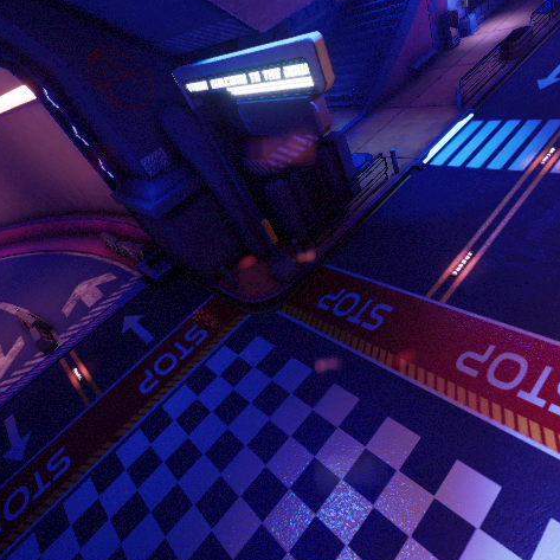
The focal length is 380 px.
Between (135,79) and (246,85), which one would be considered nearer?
(246,85)

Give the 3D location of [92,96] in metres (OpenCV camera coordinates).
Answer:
(-5.60, -5.54, 12.53)

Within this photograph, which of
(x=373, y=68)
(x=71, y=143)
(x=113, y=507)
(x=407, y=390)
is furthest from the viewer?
(x=373, y=68)

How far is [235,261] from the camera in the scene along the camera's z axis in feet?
54.7

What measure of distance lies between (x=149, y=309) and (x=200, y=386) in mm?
6054

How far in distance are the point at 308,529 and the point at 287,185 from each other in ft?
35.6

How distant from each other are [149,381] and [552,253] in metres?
13.5

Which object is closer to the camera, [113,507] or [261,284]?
[113,507]

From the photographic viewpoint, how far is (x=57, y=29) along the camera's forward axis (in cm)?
1165

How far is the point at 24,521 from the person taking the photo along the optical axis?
11.3 meters

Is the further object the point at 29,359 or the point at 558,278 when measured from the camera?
the point at 29,359

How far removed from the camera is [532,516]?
6277 millimetres

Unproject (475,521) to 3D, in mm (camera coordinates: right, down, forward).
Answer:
(3720, 4594, 6601)

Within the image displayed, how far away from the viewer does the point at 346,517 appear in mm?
7632

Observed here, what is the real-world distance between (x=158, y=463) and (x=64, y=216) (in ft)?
73.9

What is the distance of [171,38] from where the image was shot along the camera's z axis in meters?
12.0

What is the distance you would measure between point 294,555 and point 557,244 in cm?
1075

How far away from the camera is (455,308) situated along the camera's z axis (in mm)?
10329

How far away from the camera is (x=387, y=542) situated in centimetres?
698

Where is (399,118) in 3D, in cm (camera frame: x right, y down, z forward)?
(658, -868, 2060)

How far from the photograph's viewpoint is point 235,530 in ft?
27.8

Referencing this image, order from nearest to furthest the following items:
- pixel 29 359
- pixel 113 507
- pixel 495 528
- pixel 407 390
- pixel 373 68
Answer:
pixel 495 528, pixel 407 390, pixel 113 507, pixel 29 359, pixel 373 68

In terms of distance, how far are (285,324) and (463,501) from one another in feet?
24.0
